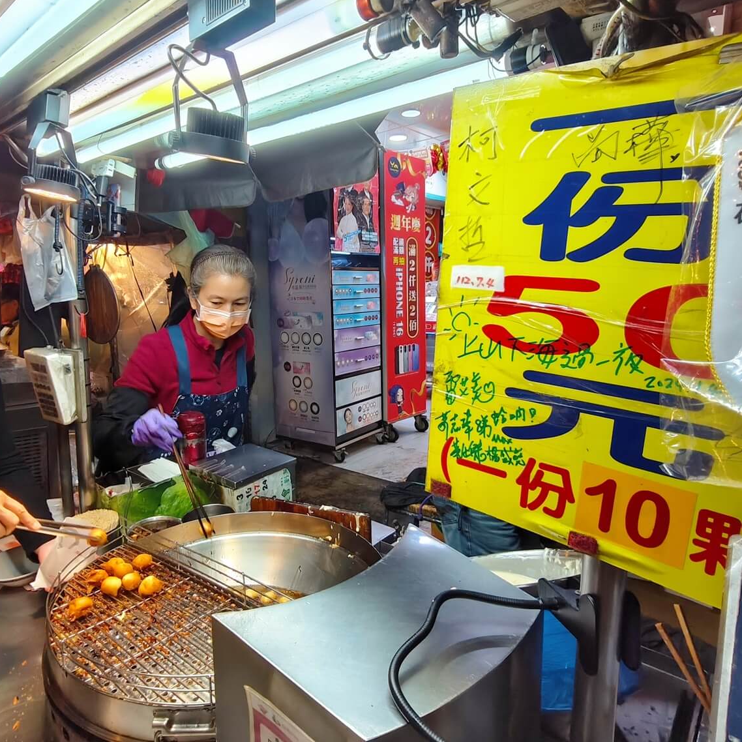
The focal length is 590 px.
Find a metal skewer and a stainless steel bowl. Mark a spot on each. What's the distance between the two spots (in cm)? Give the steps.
Metal skewer: at (191, 490), depth ≈ 132.1 cm
Stainless steel bowl: at (279, 548), depth ≈ 125.9 cm
Difference across the image ≈ 23.4 cm
Depth difference = 132.1 - 125.9 = 6.2 cm
Total distance = √(difference across the image² + depth difference²) = √(23.4² + 6.2²) = 24.2 cm
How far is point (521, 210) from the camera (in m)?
0.875
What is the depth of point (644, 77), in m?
0.799
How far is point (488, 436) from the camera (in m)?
0.908
